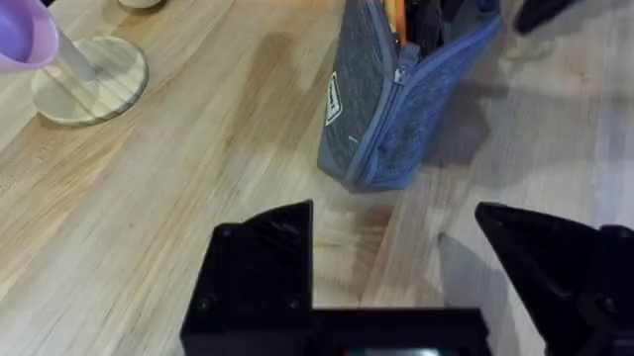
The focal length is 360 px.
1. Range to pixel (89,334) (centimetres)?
24.0
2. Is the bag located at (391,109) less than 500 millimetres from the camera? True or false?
true
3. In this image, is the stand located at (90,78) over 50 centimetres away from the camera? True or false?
false
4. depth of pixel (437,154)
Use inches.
11.8
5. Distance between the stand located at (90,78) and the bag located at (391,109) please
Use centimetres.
27.2
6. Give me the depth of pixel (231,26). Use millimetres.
367
